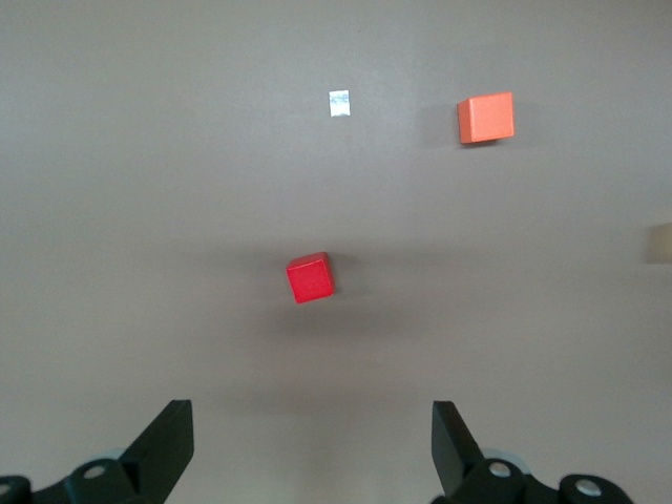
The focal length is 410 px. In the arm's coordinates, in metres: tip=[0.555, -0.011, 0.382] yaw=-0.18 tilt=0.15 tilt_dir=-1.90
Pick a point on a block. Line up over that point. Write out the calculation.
Block: pixel (486, 114)
Where the gripper would land: (337, 234)
Offset right in the image ~ 0.174 m
Offset up in the image ~ 0.143 m
Image right, in the arm's axes = (cos(yaw), sin(yaw)) = (cos(-0.18), sin(-0.18)) = (0.984, -0.179)
Image up, in the arm's axes = (-sin(yaw), cos(yaw)) = (0.179, 0.984)
Move = offset right * image right + offset up * image up = 0.174 * (0.984, -0.179) + 0.143 * (0.179, 0.984) = (0.197, 0.110) m
New position = tip + move = (0.555, -0.011) + (0.197, 0.110) = (0.752, 0.099) m
Distance to move = sqrt(0.197**2 + 0.110**2) = 0.226 m
Lined up before moving (within 0.02 m)? 0.226 >= 0.02, so no
